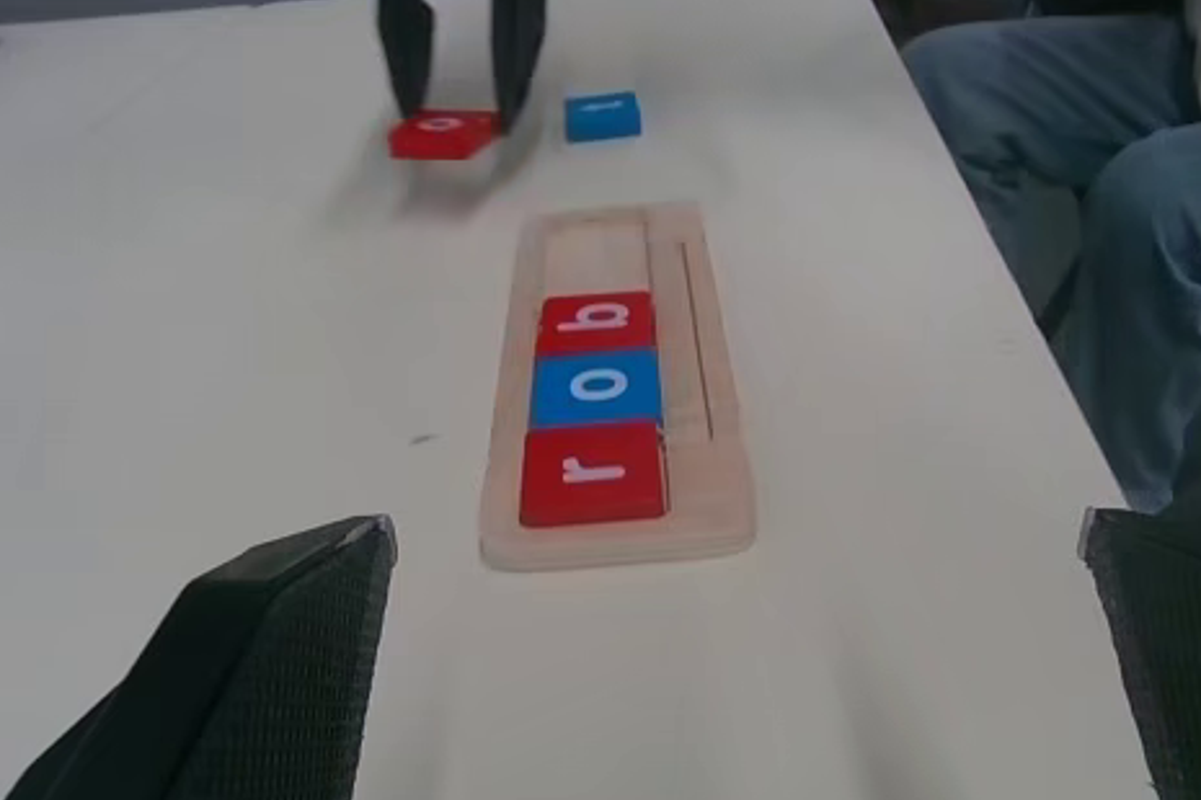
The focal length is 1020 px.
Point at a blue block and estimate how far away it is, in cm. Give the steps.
Position in the image: (579, 390)
Endpoints: (534, 392), (660, 385)
Size in pixels = sqrt((660 - 534)^2 + (392 - 385)^2) = 126 px
True size: about 3.3 cm
Depth = focal length * true size / size in pixels = 1020 * 3.3 / 126 = 26.7 cm
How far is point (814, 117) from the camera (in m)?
0.426
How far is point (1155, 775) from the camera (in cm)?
9.1
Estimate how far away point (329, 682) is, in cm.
8.6
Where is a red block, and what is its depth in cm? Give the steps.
Position in the image: (600, 473)
Endpoints: (523, 478), (665, 470)
Size in pixels = sqrt((665 - 523)^2 + (478 - 470)^2) = 142 px
True size: about 3.3 cm
Depth = focal length * true size / size in pixels = 1020 * 3.3 / 142 = 23.7 cm
